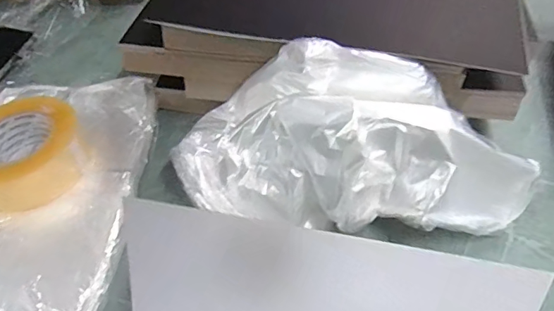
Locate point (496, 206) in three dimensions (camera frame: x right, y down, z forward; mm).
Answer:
(209, 48, 469)

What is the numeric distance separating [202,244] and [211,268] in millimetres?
22

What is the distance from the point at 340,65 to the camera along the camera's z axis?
45.3cm

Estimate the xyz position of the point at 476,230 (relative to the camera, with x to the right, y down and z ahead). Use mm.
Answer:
(187, 70, 461)

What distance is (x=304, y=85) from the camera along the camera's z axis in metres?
0.461

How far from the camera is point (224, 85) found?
0.579 metres

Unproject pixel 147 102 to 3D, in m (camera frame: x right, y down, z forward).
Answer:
(-0.167, -0.069, 0.579)

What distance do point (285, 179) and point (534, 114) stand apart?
337 mm

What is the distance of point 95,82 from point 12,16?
0.248 m

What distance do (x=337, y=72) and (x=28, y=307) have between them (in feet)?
1.212

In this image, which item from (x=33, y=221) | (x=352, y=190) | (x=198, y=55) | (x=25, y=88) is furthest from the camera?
(x=25, y=88)

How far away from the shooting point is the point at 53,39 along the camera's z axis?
711mm

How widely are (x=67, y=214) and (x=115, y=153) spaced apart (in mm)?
89

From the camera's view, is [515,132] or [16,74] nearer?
[515,132]

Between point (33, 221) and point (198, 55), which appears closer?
point (33, 221)

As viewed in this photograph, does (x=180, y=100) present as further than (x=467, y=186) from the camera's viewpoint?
Yes

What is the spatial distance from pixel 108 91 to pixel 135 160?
134mm

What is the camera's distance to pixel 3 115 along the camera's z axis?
0.521 metres

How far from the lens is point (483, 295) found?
29.0 cm

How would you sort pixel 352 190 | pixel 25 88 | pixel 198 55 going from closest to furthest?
pixel 352 190
pixel 198 55
pixel 25 88

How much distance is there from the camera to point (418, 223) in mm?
437

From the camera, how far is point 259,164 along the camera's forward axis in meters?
0.464

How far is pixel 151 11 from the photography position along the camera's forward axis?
23.28 inches
